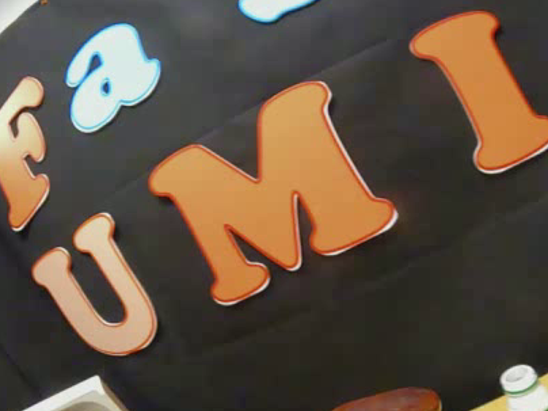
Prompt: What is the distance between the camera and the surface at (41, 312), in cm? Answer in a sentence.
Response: Along the camera's viewing axis, the surface at (41, 312) is 90.0 cm out.

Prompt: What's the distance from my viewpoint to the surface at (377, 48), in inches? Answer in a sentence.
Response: In camera coordinates, the surface at (377, 48) has a depth of 26.2 in.

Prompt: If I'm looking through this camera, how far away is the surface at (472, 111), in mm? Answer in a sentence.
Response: From where the picture was taken, the surface at (472, 111) is about 632 mm away.

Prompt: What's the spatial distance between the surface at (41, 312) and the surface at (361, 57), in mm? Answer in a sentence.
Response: The surface at (41, 312) and the surface at (361, 57) are 923 mm apart.

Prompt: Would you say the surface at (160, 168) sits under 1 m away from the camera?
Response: Yes

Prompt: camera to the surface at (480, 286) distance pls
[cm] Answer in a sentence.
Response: The surface at (480, 286) lies at roughly 64.3 cm from the camera.

